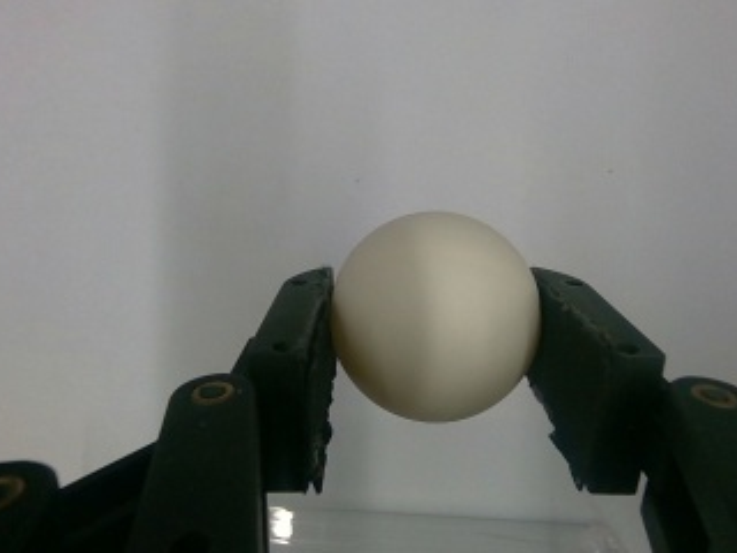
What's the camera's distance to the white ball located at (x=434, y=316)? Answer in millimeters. 74mm
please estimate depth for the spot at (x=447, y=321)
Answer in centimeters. 7.4cm
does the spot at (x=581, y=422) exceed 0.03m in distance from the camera yep
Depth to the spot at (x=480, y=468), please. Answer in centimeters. 25.8cm
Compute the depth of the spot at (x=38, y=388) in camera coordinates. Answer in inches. 11.9in
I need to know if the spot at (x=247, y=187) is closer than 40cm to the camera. yep
